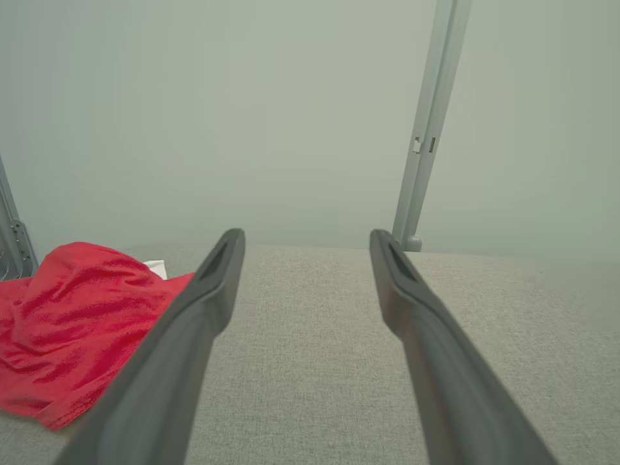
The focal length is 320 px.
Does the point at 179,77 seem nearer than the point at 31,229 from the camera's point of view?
Yes

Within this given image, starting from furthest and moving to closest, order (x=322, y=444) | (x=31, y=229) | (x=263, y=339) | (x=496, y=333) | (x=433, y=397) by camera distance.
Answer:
(x=31, y=229)
(x=496, y=333)
(x=263, y=339)
(x=322, y=444)
(x=433, y=397)

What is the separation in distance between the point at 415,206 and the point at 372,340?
54.1 cm

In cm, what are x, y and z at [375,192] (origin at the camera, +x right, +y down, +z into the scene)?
(16.0, -9.8, 76.7)

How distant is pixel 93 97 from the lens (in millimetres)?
649

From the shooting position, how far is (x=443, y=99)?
0.69 metres

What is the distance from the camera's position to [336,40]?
24.38 inches

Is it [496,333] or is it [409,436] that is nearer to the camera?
[409,436]

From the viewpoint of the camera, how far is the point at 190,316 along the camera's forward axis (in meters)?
0.07

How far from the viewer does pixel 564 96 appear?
2.245 ft

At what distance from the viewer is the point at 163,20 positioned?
58.9 centimetres

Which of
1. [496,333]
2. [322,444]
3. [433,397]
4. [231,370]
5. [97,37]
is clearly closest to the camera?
[433,397]

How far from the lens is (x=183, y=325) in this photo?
0.07m

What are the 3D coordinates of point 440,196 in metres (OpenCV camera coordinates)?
(0.324, -0.090, 0.789)

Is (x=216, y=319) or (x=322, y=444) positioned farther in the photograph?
(x=322, y=444)

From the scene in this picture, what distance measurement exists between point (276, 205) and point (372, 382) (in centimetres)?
54.8

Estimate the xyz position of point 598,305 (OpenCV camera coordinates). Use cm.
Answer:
(37.8, 9.5, 41.4)

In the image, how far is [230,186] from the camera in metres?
0.75

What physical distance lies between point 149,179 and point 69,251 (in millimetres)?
506

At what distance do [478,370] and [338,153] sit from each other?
69.2 cm

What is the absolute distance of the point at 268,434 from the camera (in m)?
0.24

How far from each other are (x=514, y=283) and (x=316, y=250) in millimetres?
286

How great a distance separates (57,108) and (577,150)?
3.951 feet
